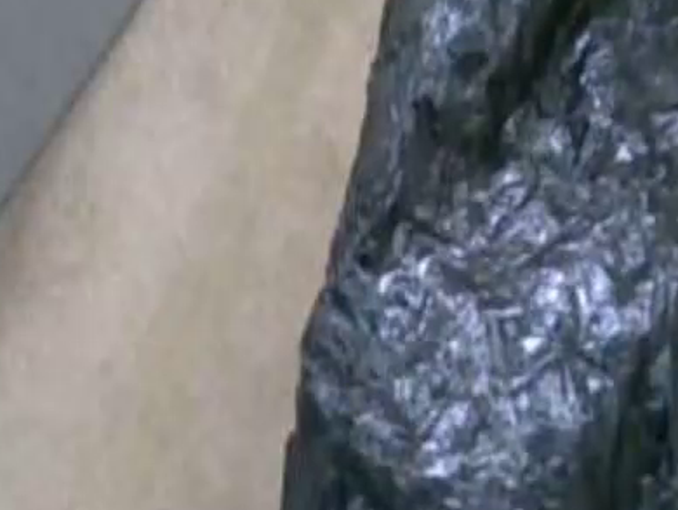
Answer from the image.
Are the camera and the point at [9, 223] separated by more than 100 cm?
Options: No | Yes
No

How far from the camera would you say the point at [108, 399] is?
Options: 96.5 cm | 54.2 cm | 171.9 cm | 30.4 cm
54.2 cm

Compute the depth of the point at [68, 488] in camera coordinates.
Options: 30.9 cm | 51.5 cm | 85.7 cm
51.5 cm

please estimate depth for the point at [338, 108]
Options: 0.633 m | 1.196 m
0.633 m

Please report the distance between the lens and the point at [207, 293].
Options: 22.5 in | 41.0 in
22.5 in

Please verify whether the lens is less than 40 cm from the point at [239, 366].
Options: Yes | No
No

